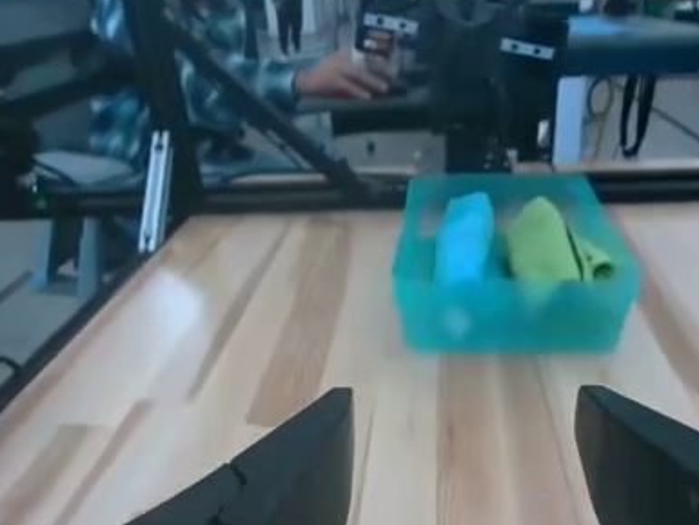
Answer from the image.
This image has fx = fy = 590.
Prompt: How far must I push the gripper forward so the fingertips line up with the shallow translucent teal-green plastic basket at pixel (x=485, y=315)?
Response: 31.8 centimetres.

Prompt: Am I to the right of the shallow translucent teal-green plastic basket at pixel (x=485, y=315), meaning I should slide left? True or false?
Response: False.

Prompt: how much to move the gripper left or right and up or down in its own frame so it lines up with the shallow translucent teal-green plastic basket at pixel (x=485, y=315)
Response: Right: 4.6 centimetres, down: 10.7 centimetres.

